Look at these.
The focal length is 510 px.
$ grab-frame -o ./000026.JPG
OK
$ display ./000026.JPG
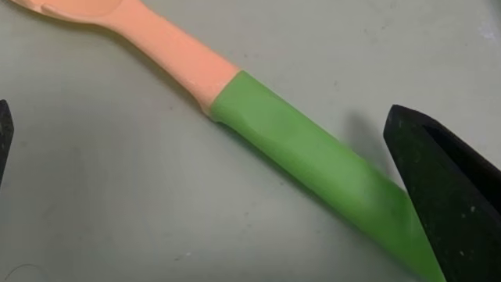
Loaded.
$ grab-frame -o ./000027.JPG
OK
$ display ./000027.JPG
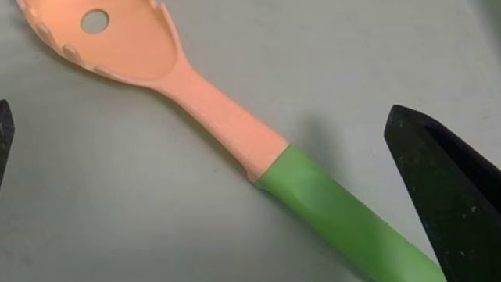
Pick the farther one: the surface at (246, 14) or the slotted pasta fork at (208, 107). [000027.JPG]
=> surface at (246, 14)
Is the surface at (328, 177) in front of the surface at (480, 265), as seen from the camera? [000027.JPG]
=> No
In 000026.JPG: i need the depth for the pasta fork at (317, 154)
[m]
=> 0.133
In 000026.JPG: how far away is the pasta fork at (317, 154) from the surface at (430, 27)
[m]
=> 0.057
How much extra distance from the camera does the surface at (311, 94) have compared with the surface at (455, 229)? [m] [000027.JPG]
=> 0.066
